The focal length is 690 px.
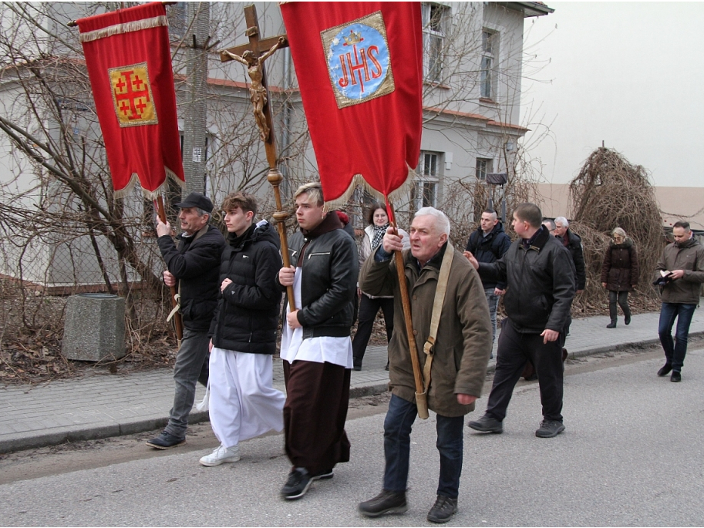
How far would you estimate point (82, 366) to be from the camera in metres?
7.62

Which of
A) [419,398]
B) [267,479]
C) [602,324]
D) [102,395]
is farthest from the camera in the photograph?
[602,324]

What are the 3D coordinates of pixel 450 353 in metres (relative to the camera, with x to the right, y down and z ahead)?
(0.56, 0.51, 3.93)

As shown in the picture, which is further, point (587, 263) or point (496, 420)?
point (587, 263)

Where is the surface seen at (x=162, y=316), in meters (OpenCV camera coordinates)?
(-2.36, 0.65, 8.57)

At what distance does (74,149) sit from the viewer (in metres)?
8.03

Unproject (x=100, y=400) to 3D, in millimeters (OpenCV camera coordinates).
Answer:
(-2366, 1285, 6486)

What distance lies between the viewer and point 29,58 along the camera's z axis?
25.2 feet

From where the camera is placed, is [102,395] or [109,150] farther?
[102,395]

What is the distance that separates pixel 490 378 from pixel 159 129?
17.0ft

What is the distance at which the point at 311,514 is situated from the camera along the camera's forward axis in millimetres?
4080

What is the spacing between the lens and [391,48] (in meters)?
4.02

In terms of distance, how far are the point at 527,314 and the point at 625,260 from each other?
24.9 feet

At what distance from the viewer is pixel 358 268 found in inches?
181

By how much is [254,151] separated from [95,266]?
266 cm

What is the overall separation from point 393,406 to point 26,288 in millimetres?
5526

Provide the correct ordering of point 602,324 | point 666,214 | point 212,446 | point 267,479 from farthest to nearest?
1. point 666,214
2. point 602,324
3. point 212,446
4. point 267,479

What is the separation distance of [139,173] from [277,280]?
163 centimetres

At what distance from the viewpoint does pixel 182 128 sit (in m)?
10.8

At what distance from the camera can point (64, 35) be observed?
27.7 feet

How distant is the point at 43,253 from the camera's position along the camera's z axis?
25.8ft

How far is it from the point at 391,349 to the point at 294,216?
5.41 m

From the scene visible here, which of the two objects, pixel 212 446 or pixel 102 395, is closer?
pixel 212 446
